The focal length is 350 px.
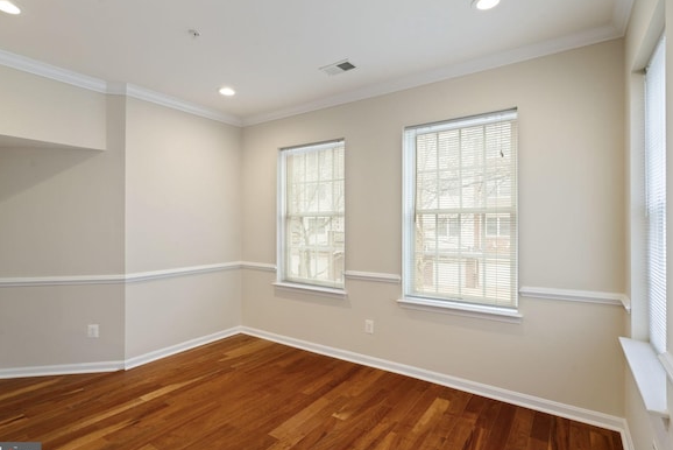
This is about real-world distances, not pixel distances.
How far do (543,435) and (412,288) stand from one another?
1.38 metres

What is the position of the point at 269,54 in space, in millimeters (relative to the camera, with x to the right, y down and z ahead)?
(-529, -1344, 2700)

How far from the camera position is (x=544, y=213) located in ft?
8.39

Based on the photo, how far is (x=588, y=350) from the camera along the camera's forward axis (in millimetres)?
2411

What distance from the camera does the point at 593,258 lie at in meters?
2.40

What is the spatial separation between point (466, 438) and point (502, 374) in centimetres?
70

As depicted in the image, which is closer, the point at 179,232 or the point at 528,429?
the point at 528,429

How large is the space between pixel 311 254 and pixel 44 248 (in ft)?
8.32

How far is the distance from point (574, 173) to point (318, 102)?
2.45 meters

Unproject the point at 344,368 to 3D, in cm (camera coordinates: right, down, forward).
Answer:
(7, 137, 333)

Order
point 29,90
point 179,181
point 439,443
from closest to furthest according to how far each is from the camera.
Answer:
point 439,443 < point 29,90 < point 179,181

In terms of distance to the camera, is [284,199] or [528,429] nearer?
[528,429]

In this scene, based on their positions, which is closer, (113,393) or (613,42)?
(613,42)

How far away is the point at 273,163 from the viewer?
13.6 feet

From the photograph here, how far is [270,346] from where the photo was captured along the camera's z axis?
394 centimetres

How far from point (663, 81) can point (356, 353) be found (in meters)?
3.01

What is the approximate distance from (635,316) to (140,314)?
13.0 feet

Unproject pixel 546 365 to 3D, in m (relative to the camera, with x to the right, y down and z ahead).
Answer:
(1.53, 1.02, 2.55)

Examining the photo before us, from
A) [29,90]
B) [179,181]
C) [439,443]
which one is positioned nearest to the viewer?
[439,443]

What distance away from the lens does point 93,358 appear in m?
3.28

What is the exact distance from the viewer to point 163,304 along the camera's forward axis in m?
3.64

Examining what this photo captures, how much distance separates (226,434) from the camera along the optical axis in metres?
2.30

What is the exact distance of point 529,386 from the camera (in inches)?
103
